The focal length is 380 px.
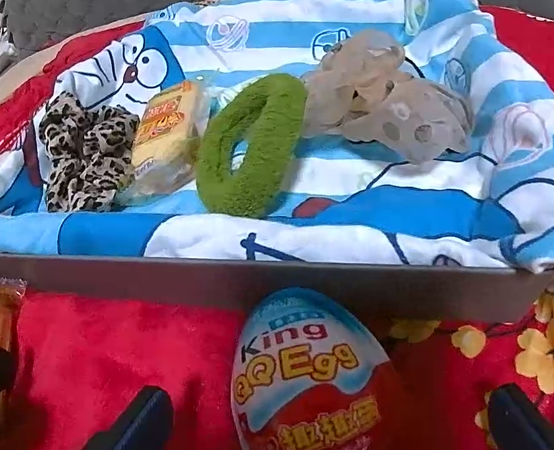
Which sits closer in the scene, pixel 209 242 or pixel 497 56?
pixel 209 242

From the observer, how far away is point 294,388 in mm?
90

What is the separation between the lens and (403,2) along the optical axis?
0.244 meters

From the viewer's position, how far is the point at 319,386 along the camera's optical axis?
0.090m

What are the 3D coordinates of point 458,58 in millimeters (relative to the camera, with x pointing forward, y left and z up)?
(193, -102, 103)

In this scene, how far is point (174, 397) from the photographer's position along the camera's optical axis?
5.24 inches

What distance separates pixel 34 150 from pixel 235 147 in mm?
150

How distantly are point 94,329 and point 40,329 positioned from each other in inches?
1.47

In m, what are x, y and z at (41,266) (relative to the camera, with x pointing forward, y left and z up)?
(0.157, 0.113, -0.015)

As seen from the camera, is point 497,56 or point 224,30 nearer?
point 497,56

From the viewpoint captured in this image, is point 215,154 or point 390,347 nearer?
point 390,347

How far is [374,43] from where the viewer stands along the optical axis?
0.160 meters

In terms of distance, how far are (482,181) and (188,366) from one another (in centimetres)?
15.2

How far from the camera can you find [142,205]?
0.202 metres

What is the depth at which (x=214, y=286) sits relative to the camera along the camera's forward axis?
140 mm

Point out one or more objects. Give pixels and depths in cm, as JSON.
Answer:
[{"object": "gray tray", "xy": [237, 280], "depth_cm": 13.4}]

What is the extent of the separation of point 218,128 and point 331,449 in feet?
0.556

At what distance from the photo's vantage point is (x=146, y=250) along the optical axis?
0.138 metres
